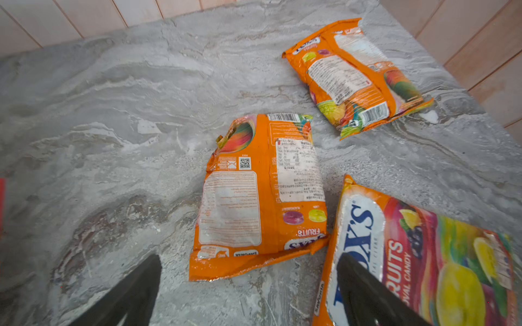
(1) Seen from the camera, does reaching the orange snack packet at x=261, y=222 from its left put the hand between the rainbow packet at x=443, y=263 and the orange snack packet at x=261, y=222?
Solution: No
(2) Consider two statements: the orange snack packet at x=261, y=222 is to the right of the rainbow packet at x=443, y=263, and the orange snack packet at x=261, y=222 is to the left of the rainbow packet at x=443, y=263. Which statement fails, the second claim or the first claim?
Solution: The first claim
